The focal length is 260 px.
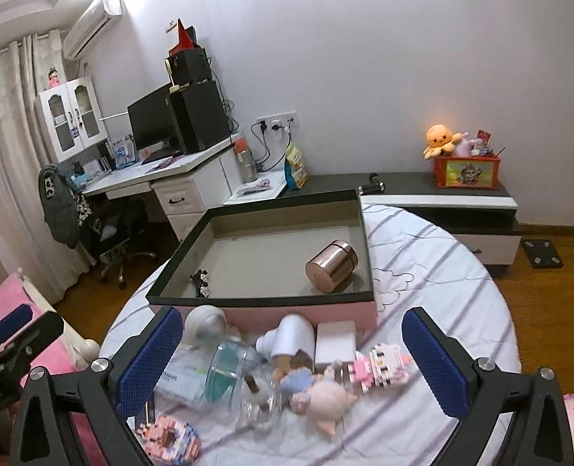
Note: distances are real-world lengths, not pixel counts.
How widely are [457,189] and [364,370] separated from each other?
3.816ft

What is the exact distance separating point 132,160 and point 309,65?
5.388 feet

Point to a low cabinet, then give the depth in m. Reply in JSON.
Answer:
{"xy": [436, 199], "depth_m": 1.015}

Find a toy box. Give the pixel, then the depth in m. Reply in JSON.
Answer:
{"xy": [466, 171], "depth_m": 0.991}

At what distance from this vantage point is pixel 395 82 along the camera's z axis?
1073 millimetres

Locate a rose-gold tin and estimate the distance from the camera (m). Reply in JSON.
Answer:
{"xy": [332, 266], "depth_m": 0.299}

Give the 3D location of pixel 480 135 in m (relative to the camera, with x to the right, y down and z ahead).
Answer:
(0.995, -0.505, 1.009)

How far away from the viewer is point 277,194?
4.346 ft

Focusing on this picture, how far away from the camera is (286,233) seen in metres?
0.456

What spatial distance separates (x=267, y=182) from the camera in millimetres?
1374

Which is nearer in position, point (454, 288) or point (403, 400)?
point (403, 400)

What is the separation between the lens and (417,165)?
1.268m

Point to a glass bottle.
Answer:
(259, 401)

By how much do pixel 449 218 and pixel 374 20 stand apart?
3.355 ft

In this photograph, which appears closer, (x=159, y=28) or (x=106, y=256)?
(x=159, y=28)

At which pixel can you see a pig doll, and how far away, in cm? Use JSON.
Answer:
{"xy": [323, 397], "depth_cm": 18.1}

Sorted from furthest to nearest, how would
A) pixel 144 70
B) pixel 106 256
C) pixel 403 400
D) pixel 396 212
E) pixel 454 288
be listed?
pixel 106 256, pixel 144 70, pixel 396 212, pixel 454 288, pixel 403 400

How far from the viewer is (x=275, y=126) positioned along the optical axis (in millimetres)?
1400

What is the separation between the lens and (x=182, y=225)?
1.364m

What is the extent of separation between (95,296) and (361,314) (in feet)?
7.158

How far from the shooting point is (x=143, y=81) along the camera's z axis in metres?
1.515

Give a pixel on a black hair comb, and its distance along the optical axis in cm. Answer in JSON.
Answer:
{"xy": [201, 281], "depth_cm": 38.0}

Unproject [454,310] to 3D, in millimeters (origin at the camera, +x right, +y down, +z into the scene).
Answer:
(189, 87, 242)
